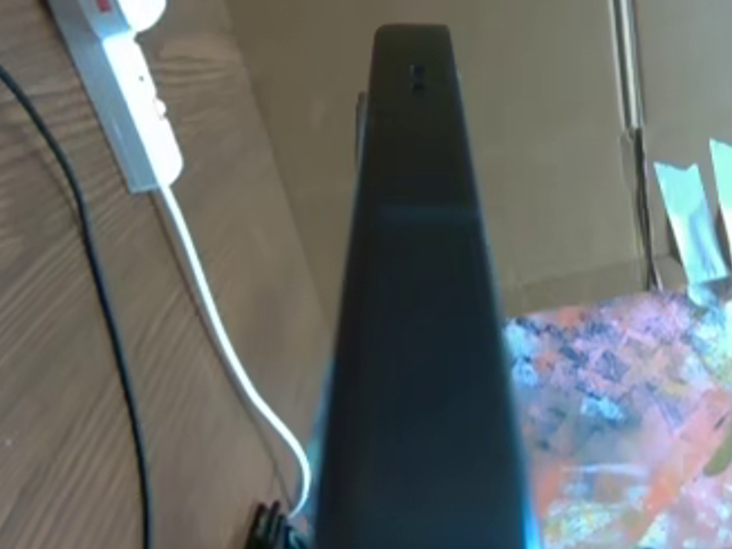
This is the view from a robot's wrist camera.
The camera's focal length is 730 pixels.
How much more distant than the spot at pixel column 171, row 357 is the spot at pixel column 679, row 216 (millimetres)?
390 mm
Checking: how far is the spot at pixel column 276, row 77 from my camera right now (millimetres)?
900 mm
Compute the depth of the spot at pixel column 500, row 50 in camera coordinates. I need it in millimetres.
864 mm
Is the spot at pixel column 68, row 50 out past 1000 mm from the camera?
Nope
In this picture, how far from the camera is the spot at pixel column 128, row 512 (millimetres)?
432 mm
How far away does the spot at pixel column 16, row 220 sit from the point where this was shot (millimetres)?
397 mm
